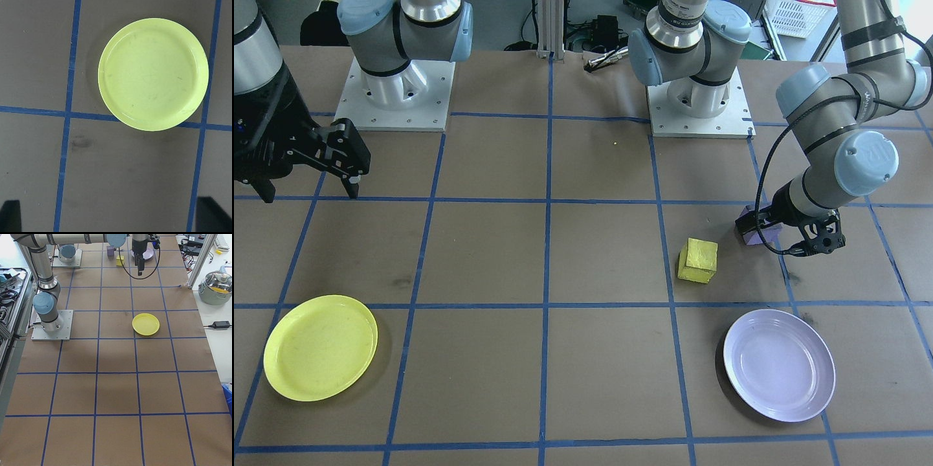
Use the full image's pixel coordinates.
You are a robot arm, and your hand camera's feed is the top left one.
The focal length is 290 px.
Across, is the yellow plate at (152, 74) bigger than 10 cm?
yes
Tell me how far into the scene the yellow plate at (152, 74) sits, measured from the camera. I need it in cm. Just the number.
48.3
